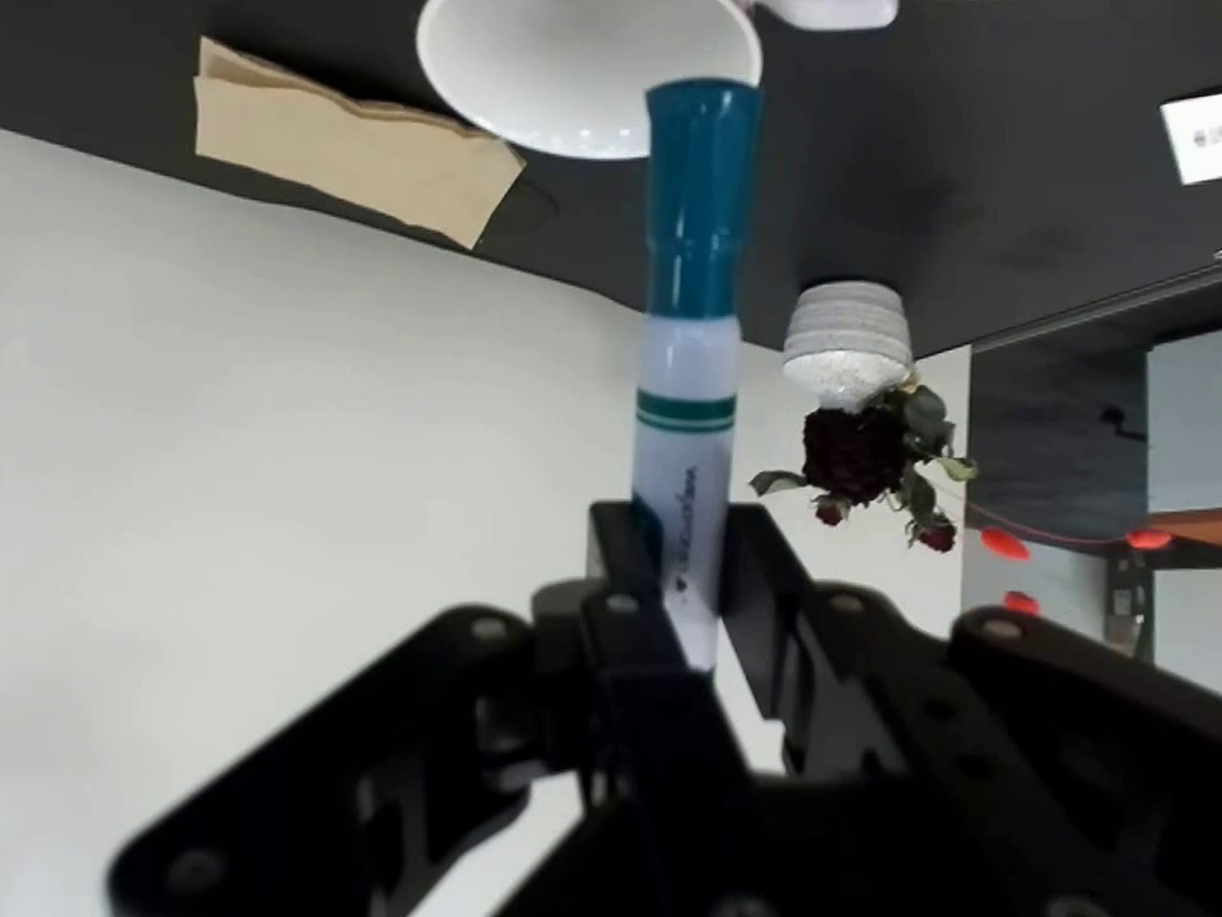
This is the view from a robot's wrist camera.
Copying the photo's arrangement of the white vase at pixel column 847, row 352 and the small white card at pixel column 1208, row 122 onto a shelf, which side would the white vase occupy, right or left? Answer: left
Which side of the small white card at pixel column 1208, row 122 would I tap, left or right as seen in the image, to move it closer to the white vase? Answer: right
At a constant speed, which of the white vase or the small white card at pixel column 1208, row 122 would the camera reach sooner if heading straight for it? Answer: the small white card
